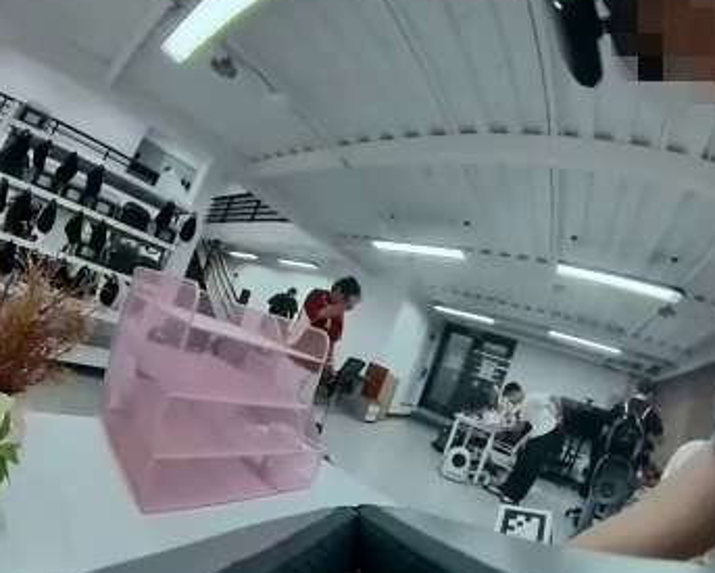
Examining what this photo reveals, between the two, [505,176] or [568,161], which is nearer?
[568,161]

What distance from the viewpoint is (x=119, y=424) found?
372 mm

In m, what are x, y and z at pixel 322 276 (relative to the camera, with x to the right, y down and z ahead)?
(-0.652, -0.202, 5.857)

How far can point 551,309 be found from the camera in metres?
4.89

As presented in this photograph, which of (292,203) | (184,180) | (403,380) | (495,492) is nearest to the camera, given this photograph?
(495,492)

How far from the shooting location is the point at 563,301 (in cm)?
436.4

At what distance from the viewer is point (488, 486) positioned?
3302mm

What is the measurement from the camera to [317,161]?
10.578 feet

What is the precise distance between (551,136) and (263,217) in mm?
5128

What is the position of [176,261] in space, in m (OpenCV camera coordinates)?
(-2.028, -0.349, 3.330)

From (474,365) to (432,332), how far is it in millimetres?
1000

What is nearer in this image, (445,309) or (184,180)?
(445,309)

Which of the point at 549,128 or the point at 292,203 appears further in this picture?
the point at 292,203

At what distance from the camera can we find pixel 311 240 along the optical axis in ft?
17.58

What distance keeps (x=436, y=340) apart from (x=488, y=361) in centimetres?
106.3

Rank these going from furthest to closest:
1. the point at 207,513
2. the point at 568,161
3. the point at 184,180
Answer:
the point at 184,180 → the point at 568,161 → the point at 207,513

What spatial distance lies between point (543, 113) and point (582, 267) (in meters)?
1.60

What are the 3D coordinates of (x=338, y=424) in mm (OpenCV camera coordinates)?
(-272, 1940, 4152)

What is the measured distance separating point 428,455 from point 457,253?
2837 millimetres

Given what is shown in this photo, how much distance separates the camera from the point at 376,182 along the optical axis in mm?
3493

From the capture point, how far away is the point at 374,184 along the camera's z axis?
3551 millimetres

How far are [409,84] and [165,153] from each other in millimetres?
8798

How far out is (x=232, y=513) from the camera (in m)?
0.35
